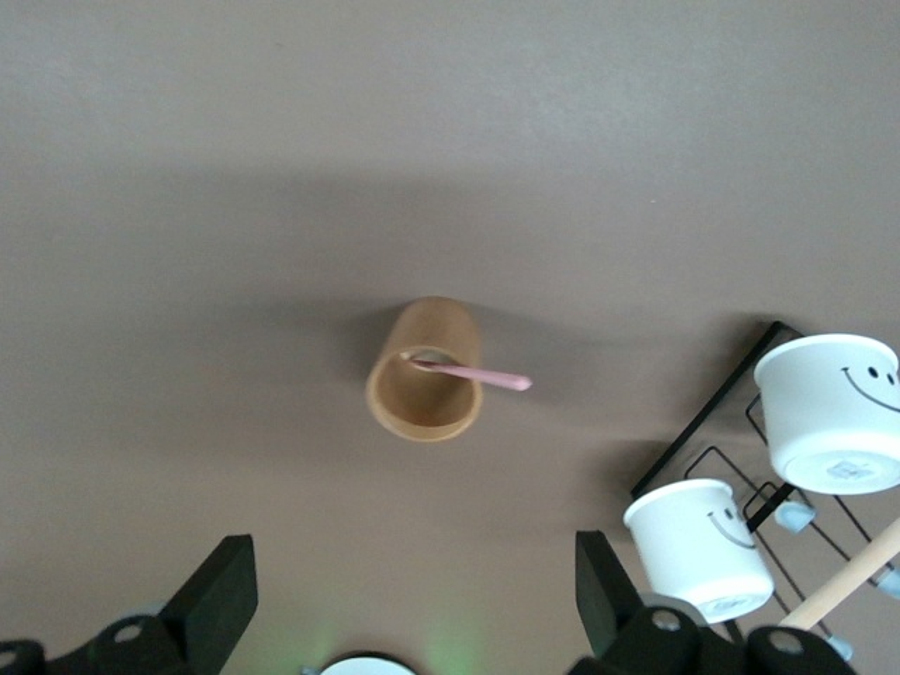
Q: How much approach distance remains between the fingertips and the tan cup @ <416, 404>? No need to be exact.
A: About 0.28 metres along the axis.
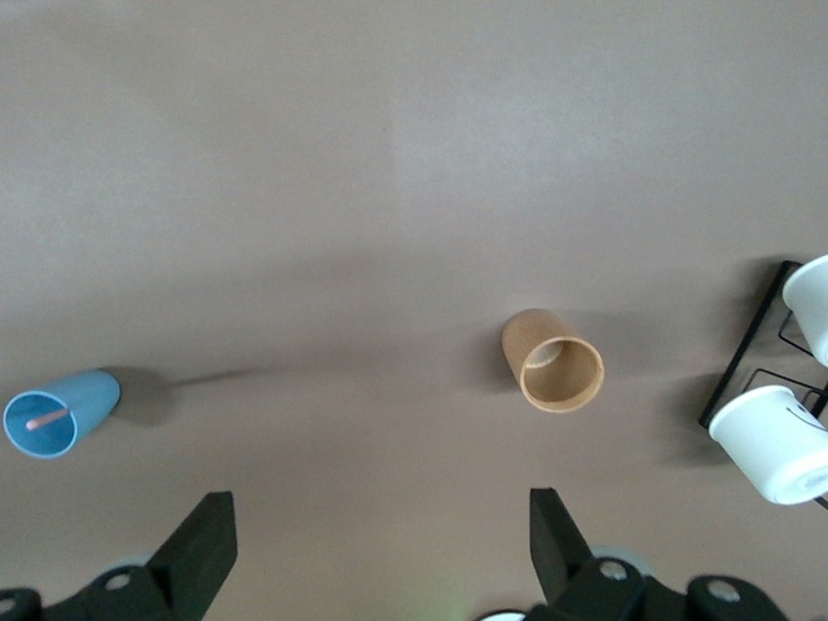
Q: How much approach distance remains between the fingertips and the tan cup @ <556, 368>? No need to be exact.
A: About 0.41 metres along the axis.
